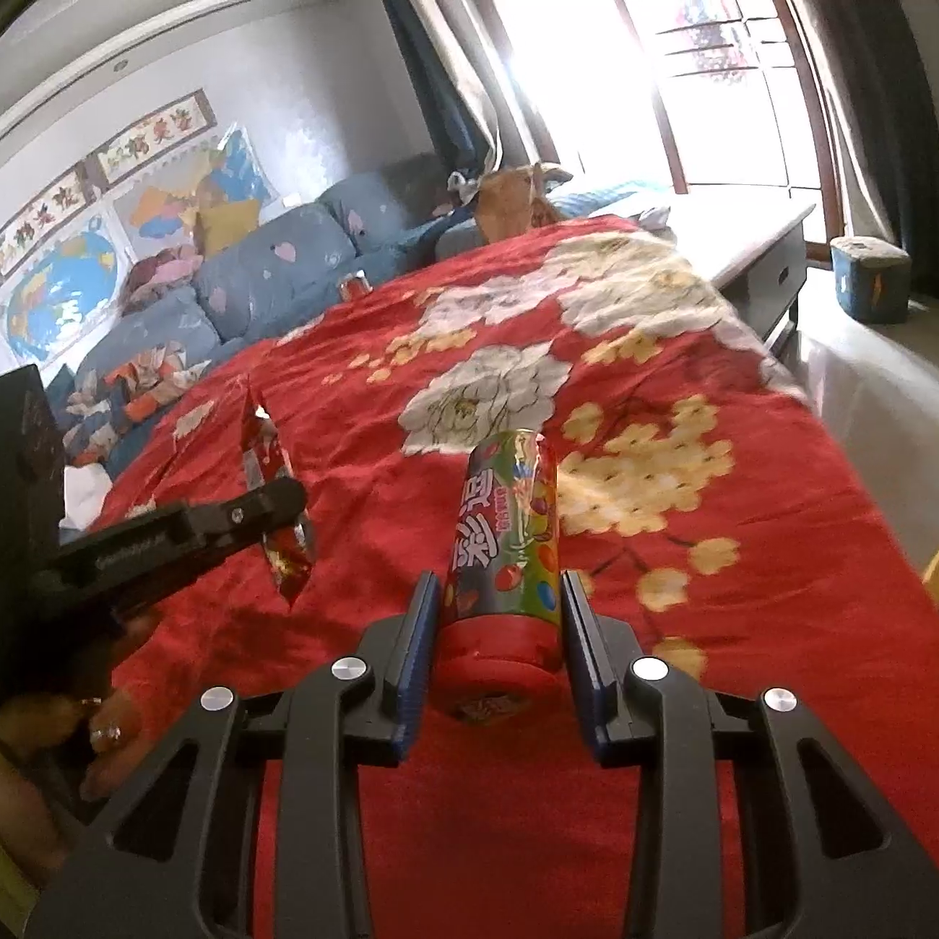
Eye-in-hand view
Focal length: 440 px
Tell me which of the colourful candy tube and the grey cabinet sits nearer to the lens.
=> That would be the colourful candy tube.
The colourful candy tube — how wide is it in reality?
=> I'd put it at 2.9 cm.
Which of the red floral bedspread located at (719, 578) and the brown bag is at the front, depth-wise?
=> The red floral bedspread, I think.
